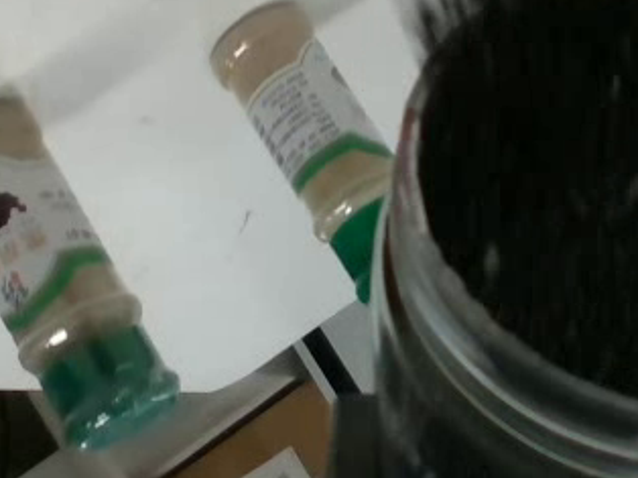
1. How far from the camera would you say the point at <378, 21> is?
18.4 inches
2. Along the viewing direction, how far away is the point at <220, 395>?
50.0 inches
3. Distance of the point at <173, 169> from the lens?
18.8 inches
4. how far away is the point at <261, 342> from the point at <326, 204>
15.5 inches
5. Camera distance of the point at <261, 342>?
30.5 inches
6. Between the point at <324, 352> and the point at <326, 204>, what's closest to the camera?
The point at <326, 204>
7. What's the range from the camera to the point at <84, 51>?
14.7 inches
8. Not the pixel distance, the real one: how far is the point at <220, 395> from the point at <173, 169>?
32.2 inches
